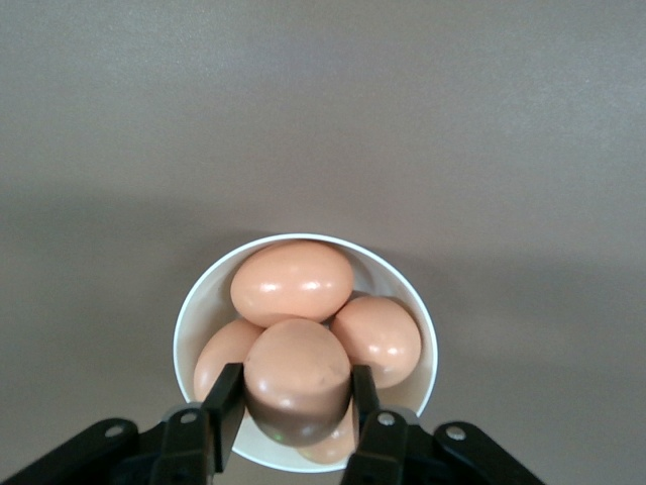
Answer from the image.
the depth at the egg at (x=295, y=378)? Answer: That's 0.148 meters.
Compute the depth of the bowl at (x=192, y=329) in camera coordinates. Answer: Maybe 0.187 meters.
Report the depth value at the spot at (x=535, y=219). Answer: Somewhere near 0.206 meters.
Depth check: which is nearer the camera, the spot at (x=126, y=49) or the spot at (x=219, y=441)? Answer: The closer one is the spot at (x=219, y=441).
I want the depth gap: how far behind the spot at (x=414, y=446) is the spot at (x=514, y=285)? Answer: 0.105 meters farther.
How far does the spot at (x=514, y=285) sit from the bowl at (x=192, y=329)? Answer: ~0.172 meters
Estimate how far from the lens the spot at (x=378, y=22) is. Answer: 0.187 meters, roughly.
